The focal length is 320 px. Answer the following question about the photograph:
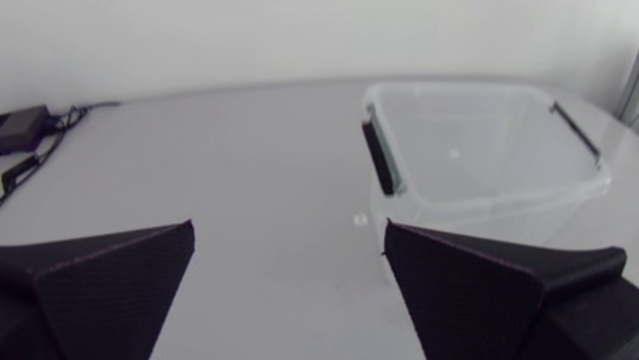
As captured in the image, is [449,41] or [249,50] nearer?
[249,50]

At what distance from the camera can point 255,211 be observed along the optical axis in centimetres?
45.2

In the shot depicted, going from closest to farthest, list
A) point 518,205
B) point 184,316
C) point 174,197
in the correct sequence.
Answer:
point 518,205 < point 184,316 < point 174,197

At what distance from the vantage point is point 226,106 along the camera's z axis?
25.05 inches

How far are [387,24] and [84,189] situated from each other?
2.262 feet

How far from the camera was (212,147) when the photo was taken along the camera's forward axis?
0.543m

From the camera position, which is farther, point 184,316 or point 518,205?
point 184,316

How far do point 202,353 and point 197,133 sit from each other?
15.85 inches

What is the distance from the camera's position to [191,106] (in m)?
0.633

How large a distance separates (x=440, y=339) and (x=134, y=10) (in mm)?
696

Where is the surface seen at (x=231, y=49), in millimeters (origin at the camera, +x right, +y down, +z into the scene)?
(-181, -271, 613)

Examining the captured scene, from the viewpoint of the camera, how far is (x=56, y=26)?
1.526 feet

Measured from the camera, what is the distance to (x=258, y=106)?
0.635m

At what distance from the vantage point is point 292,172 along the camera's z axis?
1.659 ft

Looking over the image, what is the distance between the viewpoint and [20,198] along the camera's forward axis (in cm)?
42.0

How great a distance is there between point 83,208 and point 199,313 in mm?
283

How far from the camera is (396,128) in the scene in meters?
0.388

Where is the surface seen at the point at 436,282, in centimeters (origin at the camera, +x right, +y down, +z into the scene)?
(3.1, 2.8, 7.9)

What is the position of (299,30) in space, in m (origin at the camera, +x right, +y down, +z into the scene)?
(-0.037, -0.306, 0.612)

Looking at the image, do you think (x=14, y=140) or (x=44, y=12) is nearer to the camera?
(x=44, y=12)

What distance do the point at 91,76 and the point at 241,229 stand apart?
530 mm

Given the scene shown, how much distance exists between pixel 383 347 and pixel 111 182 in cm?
48.5

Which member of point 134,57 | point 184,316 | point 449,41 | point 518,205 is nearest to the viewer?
point 518,205
